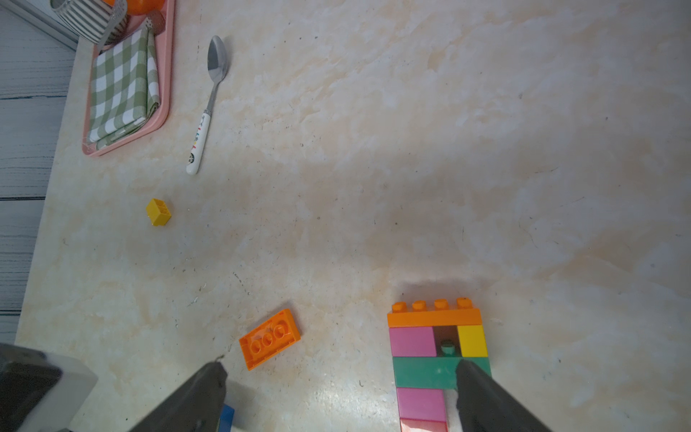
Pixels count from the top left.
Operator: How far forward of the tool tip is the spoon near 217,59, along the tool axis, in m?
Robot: 0.32 meters.
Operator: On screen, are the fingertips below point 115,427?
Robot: No.
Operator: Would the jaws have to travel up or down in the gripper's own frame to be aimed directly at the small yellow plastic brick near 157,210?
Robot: Down.
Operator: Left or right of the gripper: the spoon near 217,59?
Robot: Left.
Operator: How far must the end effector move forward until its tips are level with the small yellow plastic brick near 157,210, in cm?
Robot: 24 centimeters.
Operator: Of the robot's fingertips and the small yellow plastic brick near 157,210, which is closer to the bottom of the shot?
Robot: The robot's fingertips.
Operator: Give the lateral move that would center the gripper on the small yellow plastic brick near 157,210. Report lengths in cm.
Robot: Left by 25 centimeters.
